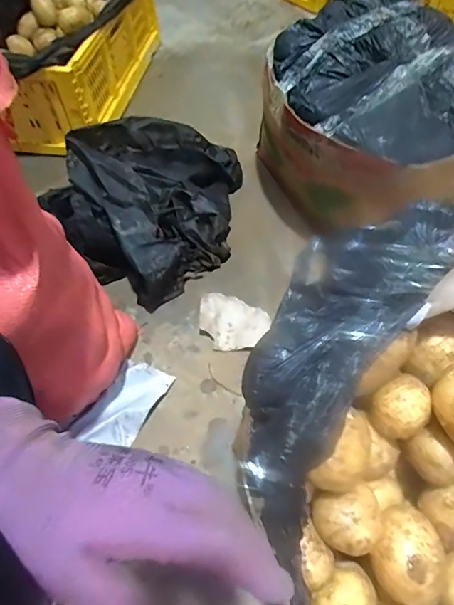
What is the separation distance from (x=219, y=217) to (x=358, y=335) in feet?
1.676

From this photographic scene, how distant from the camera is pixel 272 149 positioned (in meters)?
0.924

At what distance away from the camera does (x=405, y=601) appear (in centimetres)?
38.9

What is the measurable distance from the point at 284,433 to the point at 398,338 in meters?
0.140

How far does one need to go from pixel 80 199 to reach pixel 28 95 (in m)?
0.390

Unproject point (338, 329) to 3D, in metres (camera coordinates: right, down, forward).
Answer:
(0.105, 0.025, 0.419)

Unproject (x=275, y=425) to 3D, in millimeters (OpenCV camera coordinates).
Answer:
(46, 117, 421)

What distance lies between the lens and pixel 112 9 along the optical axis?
1074mm

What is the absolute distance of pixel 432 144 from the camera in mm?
657

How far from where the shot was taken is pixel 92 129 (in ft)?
2.742

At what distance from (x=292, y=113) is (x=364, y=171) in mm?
168

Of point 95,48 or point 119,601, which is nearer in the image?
point 119,601

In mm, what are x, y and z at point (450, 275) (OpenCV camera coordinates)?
(200, -24, 396)

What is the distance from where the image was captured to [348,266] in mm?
434

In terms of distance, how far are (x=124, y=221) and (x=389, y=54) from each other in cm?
53.9

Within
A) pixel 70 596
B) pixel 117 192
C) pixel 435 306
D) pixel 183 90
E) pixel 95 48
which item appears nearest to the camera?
pixel 70 596

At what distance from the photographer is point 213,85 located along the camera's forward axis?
4.826 feet

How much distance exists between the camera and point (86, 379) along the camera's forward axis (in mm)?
633

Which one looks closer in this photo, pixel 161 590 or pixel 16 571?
pixel 16 571

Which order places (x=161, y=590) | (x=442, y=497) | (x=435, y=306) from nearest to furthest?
(x=435, y=306) < (x=442, y=497) < (x=161, y=590)

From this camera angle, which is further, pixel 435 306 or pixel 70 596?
pixel 435 306

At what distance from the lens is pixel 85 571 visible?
0.199 metres

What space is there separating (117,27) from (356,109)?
786 millimetres
